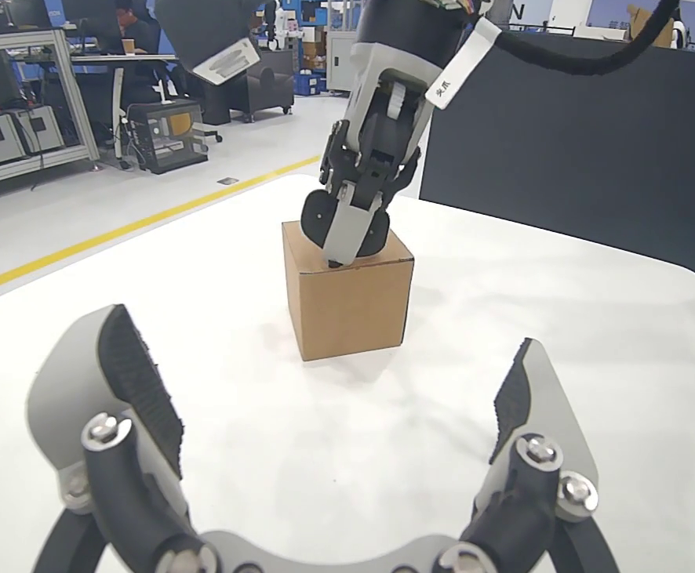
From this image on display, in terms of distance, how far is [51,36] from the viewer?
241.7 centimetres

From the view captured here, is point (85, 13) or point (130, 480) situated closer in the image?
point (130, 480)

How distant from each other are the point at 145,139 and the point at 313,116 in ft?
8.743

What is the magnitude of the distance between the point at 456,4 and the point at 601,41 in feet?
2.921

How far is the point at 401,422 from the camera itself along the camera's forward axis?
24.4cm

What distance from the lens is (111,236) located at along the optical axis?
6.409 ft

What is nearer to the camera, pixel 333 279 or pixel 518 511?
pixel 518 511

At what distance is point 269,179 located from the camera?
111.14 inches

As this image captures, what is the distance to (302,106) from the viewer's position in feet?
18.170

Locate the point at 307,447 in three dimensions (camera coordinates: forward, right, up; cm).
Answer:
(22.4, -2.4, -10.0)

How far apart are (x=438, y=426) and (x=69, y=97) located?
137.90 inches

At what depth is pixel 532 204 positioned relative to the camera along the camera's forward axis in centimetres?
103.7

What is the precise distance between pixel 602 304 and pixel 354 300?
26.1 cm

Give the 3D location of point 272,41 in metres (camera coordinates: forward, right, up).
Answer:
(4.888, -0.950, 3.093)

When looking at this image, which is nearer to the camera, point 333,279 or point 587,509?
point 587,509

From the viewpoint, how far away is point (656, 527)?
0.189 meters

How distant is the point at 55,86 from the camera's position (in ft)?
9.156
